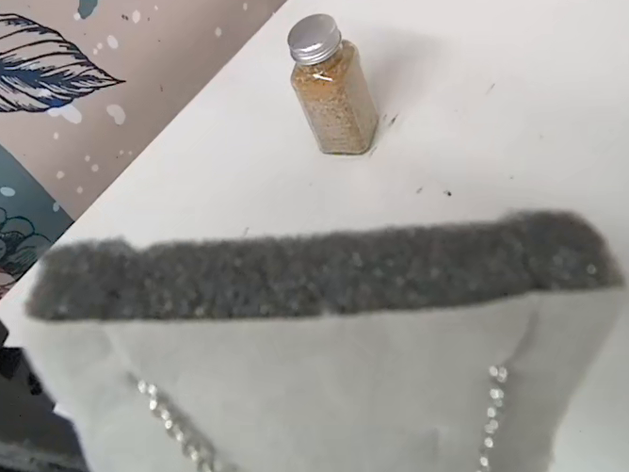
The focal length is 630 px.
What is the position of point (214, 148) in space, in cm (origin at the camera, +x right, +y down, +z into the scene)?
(-10.4, -8.5, 64.1)

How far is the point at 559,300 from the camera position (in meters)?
0.070

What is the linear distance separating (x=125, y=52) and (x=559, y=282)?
2.264 ft

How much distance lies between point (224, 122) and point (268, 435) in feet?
1.963

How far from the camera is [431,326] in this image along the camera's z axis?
71 mm

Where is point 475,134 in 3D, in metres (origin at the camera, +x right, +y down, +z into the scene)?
(0.136, -0.082, 0.544)

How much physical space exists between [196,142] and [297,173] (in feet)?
0.439

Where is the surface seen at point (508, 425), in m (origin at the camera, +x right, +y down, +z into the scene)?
(0.024, 0.022, 0.084)

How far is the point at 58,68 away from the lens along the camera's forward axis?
0.640 meters

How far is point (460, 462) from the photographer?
3.46 inches

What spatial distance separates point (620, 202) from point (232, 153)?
345mm

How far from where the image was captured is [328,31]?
49.8 centimetres

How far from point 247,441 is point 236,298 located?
2.3 centimetres

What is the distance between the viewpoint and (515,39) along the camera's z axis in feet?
1.935

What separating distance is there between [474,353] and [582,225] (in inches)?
0.73

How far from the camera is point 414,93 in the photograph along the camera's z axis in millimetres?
593

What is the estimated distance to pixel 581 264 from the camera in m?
0.072

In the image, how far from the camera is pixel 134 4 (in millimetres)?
673
